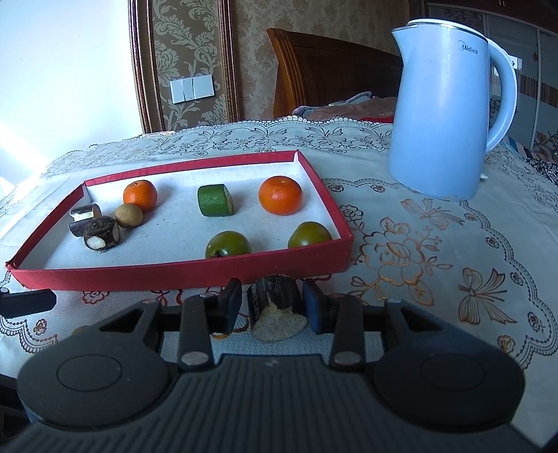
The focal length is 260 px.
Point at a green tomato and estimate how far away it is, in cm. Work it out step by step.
Location: (227, 243)
Opposite edges: (206, 245), (248, 241)
Size in the image = √((248 − 206)² + (245 − 241)²) = 42 px
True size ≈ 3.1 cm
Depth = focal length × true size / size in the image = 260 × 3.1 / 42 = 19.2 cm
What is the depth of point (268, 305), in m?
0.12
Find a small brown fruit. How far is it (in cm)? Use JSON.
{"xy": [128, 216], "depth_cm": 24.9}
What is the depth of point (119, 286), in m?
0.18
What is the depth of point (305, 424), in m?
0.04
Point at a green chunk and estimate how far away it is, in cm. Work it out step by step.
Location: (213, 197)
Opposite edges: (198, 201), (232, 199)
Size in the image = √((232 − 198)² + (201 − 199)²) = 34 px
True size ≈ 3.4 cm
Depth = focal length × true size / size in the image = 260 × 3.4 / 34 = 26.0 cm
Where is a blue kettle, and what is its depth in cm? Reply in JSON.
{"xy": [442, 139], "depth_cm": 25.7}
